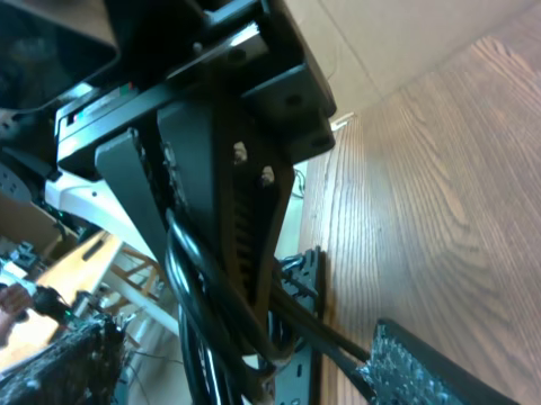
Prompt: depth from camera for point (x=167, y=381)
Response: It's roughly 2145 mm from the lens.

Prompt: I'm trying to tell which is farther from the camera, point (x=219, y=180) or point (x=427, y=101).
Response: Looks like point (x=427, y=101).

Prompt: Give the 3D distance separating point (x=40, y=190) and point (x=427, y=101).
Response: Looks like 658 mm.

Prompt: Could you estimate how far point (x=40, y=190) is from the camera?
Response: Point (x=40, y=190) sits about 340 mm away.

